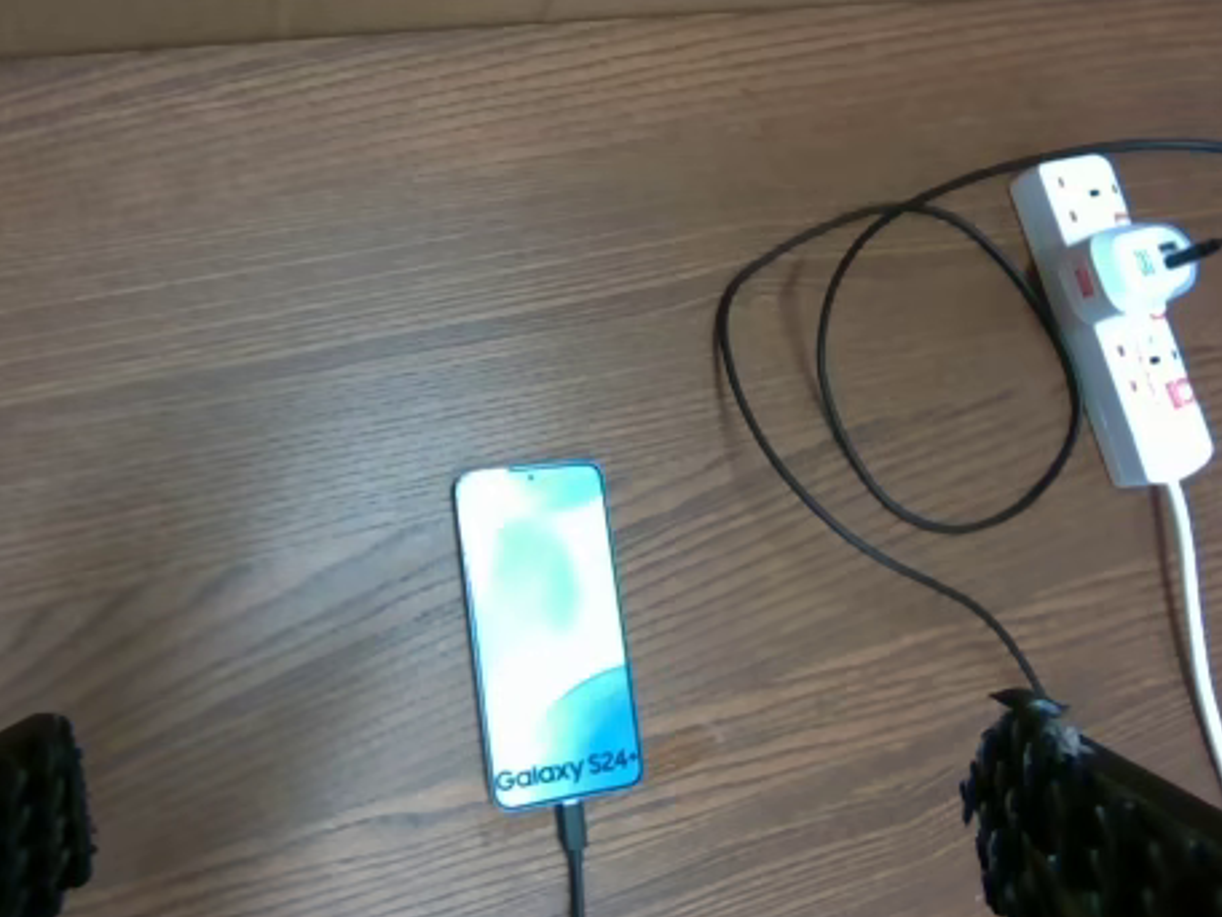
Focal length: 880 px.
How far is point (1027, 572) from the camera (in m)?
0.51
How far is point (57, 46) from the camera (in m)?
0.41
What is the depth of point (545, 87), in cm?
47.6
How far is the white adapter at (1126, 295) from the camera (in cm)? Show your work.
Actual size ~ 20.2 cm
Edge pixels: (1080, 157), (1186, 475)
Apparent size = sqrt((1186 - 1080)**2 + (475 - 157)**2) = 335 px
Depth = focal length * actual size / apparent size = 880 * 20.2 / 335 = 53.1 cm
